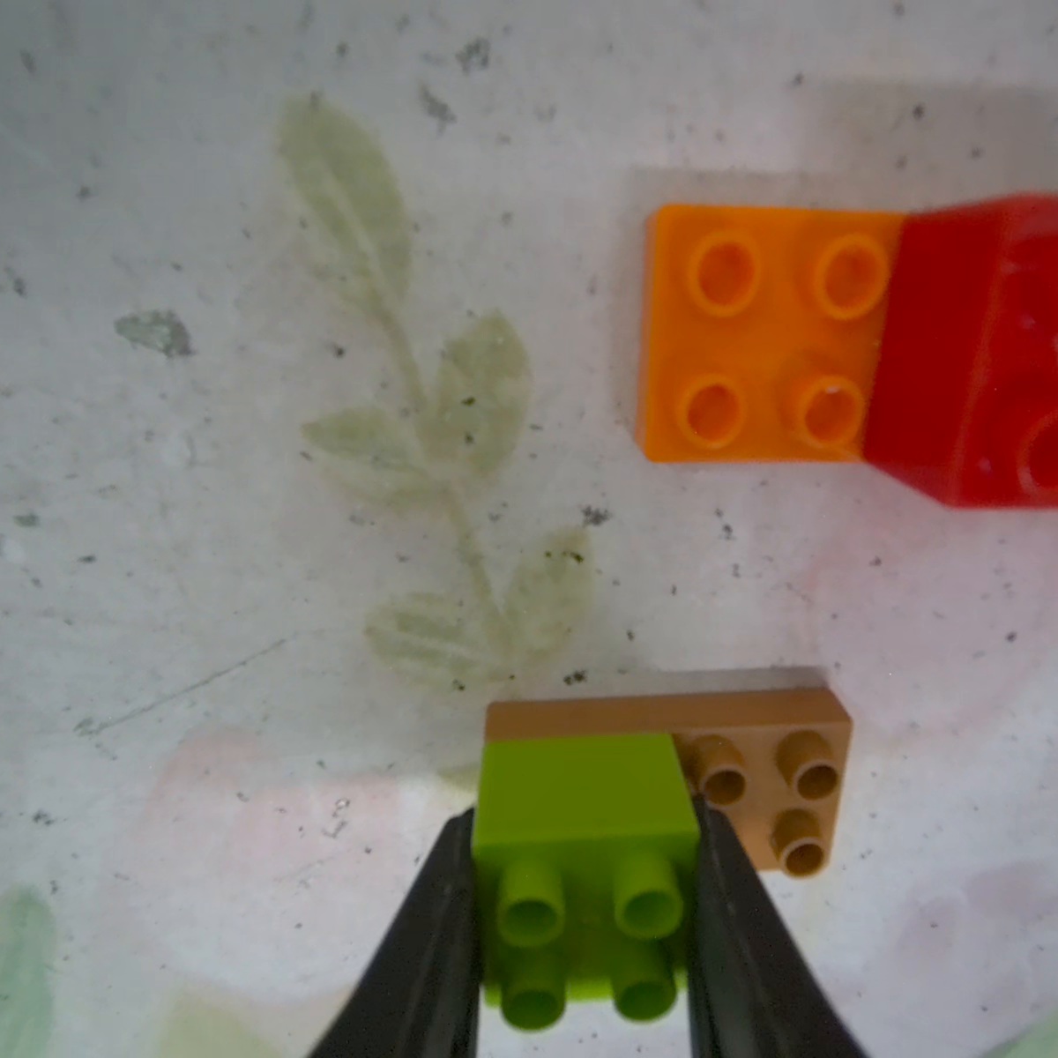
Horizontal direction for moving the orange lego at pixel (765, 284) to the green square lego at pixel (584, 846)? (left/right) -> left
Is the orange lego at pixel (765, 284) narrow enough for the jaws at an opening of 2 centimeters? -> no
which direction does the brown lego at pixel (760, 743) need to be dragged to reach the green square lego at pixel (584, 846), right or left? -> left
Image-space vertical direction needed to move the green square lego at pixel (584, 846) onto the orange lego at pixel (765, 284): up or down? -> up
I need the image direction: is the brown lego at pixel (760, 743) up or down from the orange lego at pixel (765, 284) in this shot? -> down
